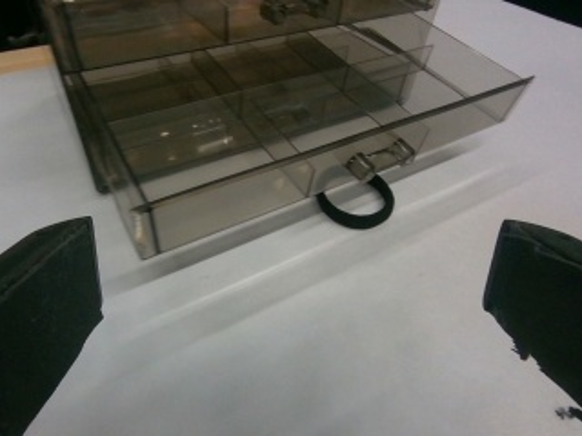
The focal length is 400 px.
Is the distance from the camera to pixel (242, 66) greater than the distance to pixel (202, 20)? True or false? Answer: true
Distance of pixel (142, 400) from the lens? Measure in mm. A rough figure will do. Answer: 145 millimetres
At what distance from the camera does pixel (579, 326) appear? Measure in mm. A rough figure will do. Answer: 71 millimetres
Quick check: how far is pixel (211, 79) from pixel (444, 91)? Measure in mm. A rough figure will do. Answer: 151 millimetres
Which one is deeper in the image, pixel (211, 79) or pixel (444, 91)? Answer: pixel (444, 91)
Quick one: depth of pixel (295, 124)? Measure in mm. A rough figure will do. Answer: 256 millimetres
